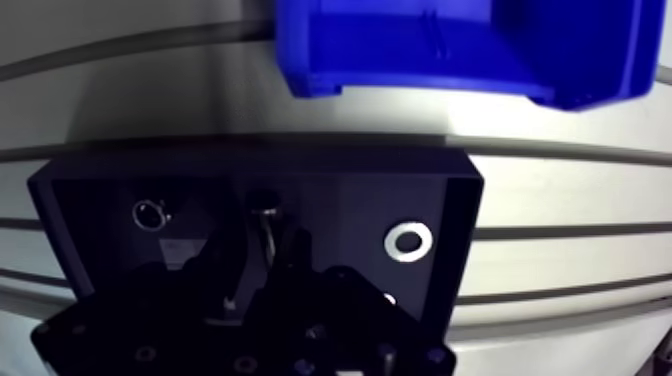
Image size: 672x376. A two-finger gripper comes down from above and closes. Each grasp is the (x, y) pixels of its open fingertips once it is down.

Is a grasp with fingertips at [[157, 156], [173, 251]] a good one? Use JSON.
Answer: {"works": false, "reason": "blocked"}

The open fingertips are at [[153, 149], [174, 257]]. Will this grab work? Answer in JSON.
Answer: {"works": false, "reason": "blocked"}

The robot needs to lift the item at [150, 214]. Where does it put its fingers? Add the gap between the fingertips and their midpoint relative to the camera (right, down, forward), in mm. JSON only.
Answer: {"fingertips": [[112, 193], [204, 222]], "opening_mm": 52, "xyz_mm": [-86, 5, 175]}

